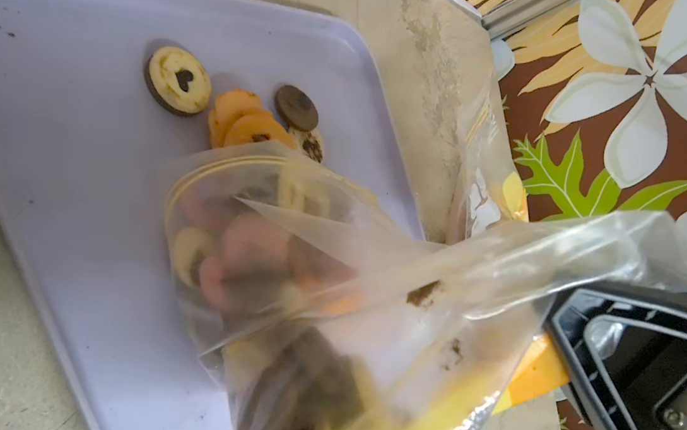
| distance from camera to the point at [152, 197] | 21.4 cm |
| which farther the point at [634, 360] vs the point at [104, 400] | the point at [104, 400] |
| the point at [374, 29] vs the point at [486, 243] nearer | the point at [486, 243] |
| camera range to the point at [137, 128] | 21.8 cm |
| camera range to the point at [460, 124] | 50.6 cm |
| distance from the point at [104, 400] to the point at [460, 124] | 44.0 cm |
| 3D distance between the point at [137, 128] and the point at [374, 29] | 25.2 cm |
